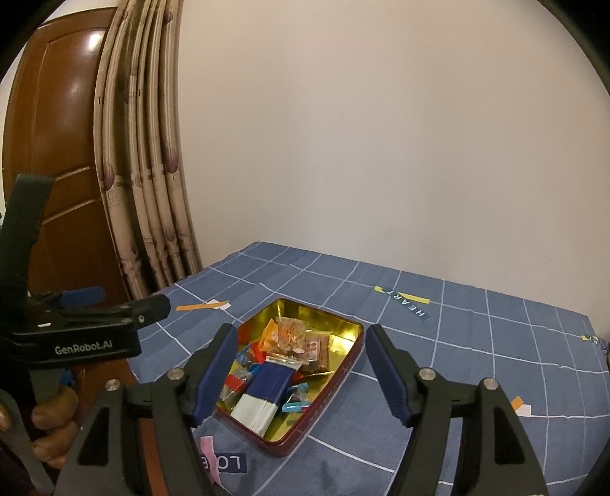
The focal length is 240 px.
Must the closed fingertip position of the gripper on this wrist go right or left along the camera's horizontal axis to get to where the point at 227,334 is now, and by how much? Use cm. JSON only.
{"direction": "left", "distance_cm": 3.5}

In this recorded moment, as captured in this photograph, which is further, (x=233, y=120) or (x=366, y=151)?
(x=233, y=120)

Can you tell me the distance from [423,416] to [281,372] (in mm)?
266

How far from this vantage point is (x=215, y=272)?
25.87 inches

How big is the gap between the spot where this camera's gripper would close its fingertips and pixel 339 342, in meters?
0.28

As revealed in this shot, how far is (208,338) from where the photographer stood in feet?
1.33

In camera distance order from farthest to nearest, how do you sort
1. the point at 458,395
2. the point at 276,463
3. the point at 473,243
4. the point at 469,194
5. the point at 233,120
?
the point at 233,120 > the point at 473,243 > the point at 469,194 > the point at 276,463 > the point at 458,395

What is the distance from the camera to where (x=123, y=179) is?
79.2 cm

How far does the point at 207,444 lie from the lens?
21.5 centimetres

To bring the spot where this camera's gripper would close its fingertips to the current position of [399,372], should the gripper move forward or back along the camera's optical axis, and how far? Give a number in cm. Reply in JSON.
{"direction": "back", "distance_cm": 5.3}

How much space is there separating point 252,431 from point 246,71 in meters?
0.94

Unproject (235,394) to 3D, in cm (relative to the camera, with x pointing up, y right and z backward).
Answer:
(-17.2, -8.6, -26.7)

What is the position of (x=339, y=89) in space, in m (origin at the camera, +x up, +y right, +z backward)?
(0.455, 0.100, -0.484)

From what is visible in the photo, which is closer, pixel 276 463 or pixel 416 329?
pixel 276 463

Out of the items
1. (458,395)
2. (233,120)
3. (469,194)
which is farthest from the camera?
(233,120)

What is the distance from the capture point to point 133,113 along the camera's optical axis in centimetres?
68.2

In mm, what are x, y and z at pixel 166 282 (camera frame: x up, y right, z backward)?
(-92, -691, -1064)

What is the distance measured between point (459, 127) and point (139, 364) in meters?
0.82

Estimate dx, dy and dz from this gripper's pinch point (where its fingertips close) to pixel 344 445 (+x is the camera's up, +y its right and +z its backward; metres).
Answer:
(-0.183, 0.052, -0.089)

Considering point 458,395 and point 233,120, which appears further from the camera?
point 233,120

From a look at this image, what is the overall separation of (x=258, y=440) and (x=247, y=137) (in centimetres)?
82.0

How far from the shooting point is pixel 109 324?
0.289ft

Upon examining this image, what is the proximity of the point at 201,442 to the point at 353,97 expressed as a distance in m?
0.75

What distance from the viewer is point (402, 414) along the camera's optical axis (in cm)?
6.5

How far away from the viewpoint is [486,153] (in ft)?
1.17

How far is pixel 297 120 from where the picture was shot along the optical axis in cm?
58.8

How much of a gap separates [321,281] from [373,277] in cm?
13.5
